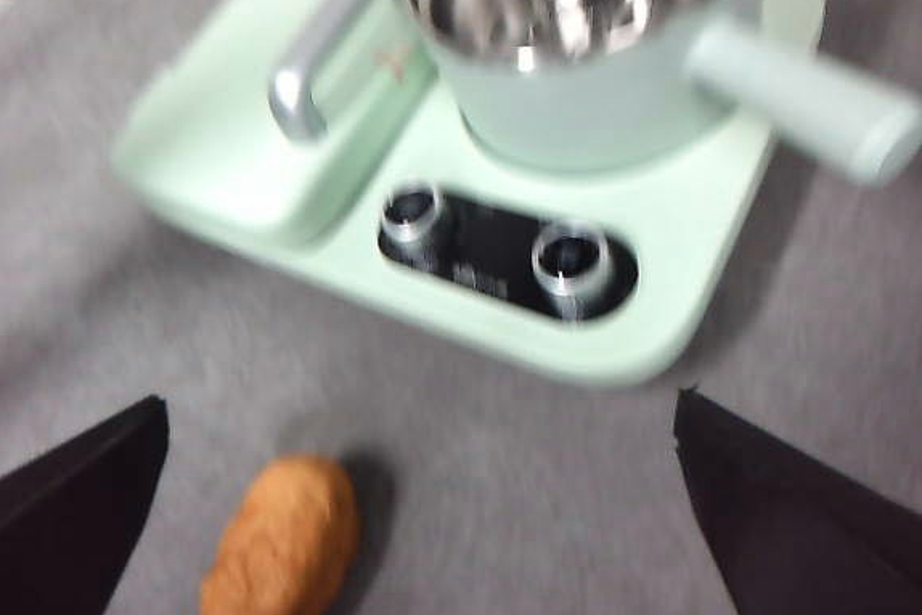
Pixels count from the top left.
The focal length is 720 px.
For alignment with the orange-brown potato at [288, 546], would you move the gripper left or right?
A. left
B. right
A.
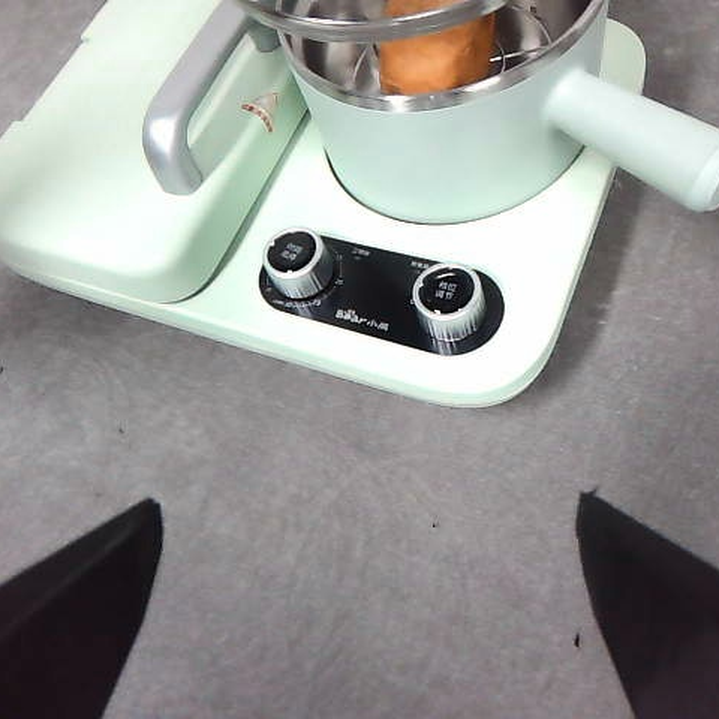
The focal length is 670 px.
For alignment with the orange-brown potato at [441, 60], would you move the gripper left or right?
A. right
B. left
A.
